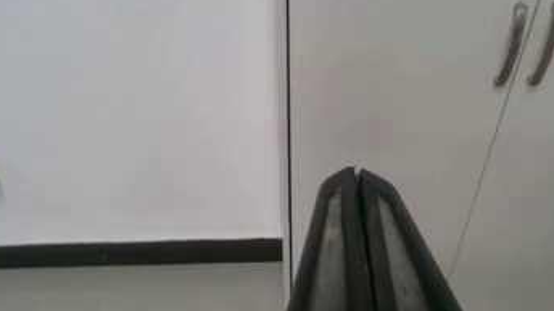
depth from camera for point 99,279
A. 0.584 m
B. 1.181 m
C. 0.288 m
D. 0.143 m
=> B. 1.181 m
Say the depth of point 28,306.
A. 0.646 m
B. 2.011 m
C. 1.139 m
=> C. 1.139 m
Figure out whether point 39,52 or the white cabinet at 445,123 is nearer the camera.
A. the white cabinet at 445,123
B. point 39,52
=> A. the white cabinet at 445,123
